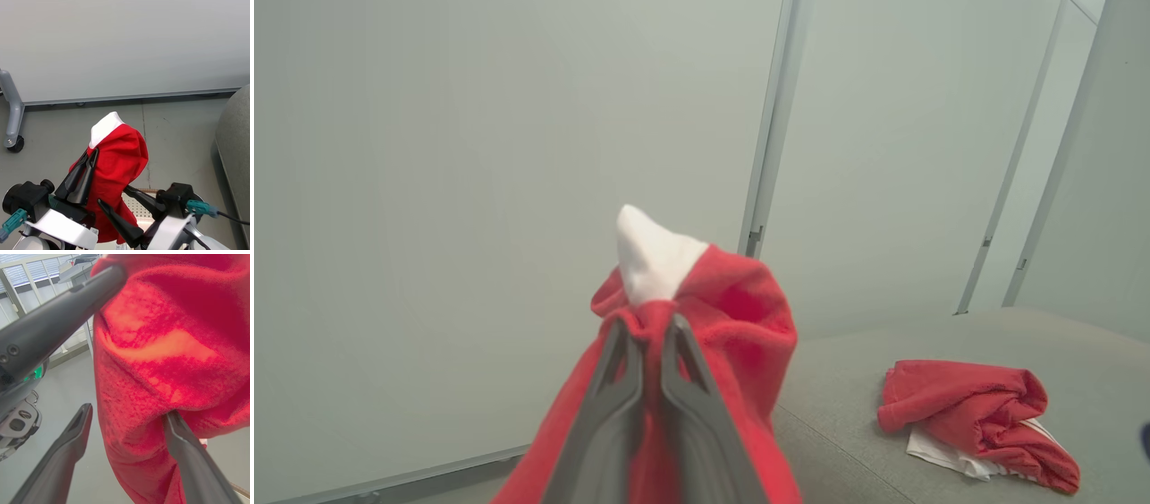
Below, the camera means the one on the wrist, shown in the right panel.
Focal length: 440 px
nearer of the fabric located at x=748, y=328 and the spot at pixel x=785, y=0:
fabric located at x=748, y=328
3D dist the fabric located at x=748, y=328 to the spot at pixel x=958, y=326 (mm):
984
the spot at pixel x=524, y=70 z distance from camera (mm):
625
